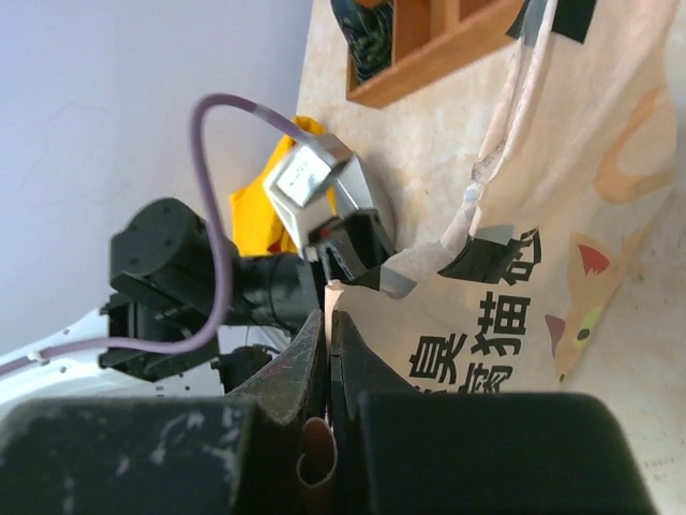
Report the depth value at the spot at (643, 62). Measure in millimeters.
160 mm
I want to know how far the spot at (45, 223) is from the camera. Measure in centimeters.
64.4 cm
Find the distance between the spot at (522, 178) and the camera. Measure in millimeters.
163 mm
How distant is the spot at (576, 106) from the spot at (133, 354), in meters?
0.324 m
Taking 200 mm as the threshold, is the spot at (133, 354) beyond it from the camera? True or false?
true
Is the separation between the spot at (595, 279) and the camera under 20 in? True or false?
true
